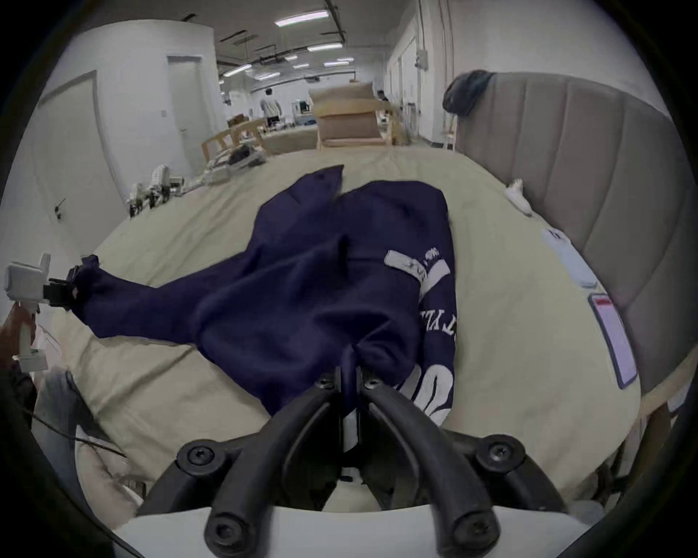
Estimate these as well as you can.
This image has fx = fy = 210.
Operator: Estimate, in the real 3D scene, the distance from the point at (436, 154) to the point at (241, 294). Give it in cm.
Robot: I get 84.7 cm.
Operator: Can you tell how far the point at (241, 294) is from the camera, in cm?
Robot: 20.0 cm from the camera.
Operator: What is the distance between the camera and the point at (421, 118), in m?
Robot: About 3.024 m from the camera.
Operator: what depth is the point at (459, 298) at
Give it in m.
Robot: I'd estimate 0.211 m.
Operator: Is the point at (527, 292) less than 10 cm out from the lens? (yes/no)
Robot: No
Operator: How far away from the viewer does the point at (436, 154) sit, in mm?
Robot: It's roughly 684 mm from the lens.
